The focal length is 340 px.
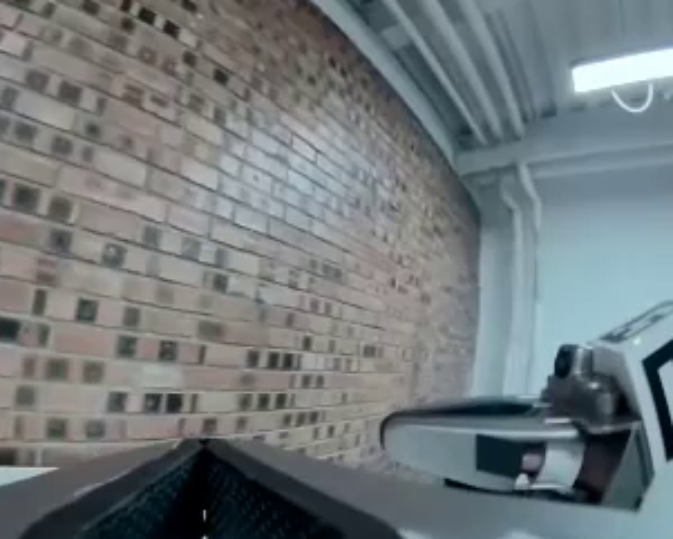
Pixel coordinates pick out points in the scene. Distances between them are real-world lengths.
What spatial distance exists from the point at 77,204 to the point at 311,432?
0.979 m

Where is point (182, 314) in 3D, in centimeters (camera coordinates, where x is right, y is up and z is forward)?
(-33.3, -10.1, 68.6)

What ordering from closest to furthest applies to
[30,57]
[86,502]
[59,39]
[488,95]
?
1. [86,502]
2. [30,57]
3. [59,39]
4. [488,95]

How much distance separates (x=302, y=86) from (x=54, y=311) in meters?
1.045

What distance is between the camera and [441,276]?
7.037 ft

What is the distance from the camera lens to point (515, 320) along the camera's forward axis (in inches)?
103.53

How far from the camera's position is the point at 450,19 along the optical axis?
1.630 meters

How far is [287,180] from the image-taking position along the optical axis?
1.003 m

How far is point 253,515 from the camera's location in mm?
73

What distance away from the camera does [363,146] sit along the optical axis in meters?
1.417

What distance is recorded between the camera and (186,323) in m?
0.695

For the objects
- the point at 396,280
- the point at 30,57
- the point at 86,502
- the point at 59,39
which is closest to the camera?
the point at 86,502

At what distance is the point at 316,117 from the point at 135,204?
2.510ft

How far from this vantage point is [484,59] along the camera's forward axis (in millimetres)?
1841

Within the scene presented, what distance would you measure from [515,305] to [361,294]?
1850mm

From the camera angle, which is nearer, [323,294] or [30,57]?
[30,57]

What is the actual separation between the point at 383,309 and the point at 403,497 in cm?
143.1

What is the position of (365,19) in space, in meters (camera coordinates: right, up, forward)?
(0.262, 1.418, 1.789)

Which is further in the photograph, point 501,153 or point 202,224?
point 501,153

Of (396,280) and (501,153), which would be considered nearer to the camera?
(396,280)

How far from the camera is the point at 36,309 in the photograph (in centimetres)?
42.5

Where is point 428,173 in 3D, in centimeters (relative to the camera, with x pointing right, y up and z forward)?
(55.1, 55.4, 205.9)

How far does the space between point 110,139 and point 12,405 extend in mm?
562
